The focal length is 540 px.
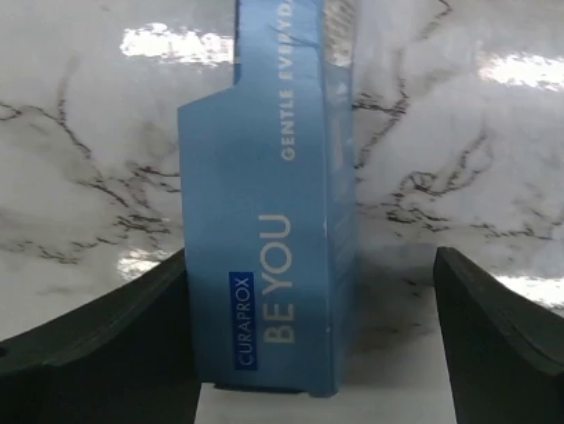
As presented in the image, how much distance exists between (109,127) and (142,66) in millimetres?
19

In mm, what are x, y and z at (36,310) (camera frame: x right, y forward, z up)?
(-71, 168, -28)

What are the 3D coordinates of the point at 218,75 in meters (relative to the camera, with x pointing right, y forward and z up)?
(-0.017, 0.150, 0.038)

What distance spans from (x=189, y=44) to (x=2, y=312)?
96mm

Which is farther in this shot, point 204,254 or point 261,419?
point 261,419

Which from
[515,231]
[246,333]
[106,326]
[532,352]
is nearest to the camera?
[532,352]

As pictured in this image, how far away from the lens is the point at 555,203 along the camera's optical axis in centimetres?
14.4

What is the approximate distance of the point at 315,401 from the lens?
162mm

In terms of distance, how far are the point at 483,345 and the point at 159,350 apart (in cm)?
6.2

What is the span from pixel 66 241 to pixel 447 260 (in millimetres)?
107

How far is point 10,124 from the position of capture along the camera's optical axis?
0.524ft

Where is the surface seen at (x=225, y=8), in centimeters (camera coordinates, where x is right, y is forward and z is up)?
(-1.5, 14.7, 5.5)

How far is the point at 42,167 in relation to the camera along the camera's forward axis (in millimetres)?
161

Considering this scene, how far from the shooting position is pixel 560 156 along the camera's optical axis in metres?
0.142

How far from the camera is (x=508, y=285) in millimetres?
150

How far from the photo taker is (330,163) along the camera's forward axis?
0.114 meters

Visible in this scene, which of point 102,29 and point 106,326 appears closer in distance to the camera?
point 106,326

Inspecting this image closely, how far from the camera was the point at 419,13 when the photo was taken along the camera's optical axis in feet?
0.462

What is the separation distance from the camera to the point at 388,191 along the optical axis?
15.0 centimetres

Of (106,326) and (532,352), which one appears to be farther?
(106,326)

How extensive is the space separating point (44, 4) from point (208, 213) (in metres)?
0.084

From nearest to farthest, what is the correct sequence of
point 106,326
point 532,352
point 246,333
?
point 532,352
point 106,326
point 246,333

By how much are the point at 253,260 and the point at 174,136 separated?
56 mm
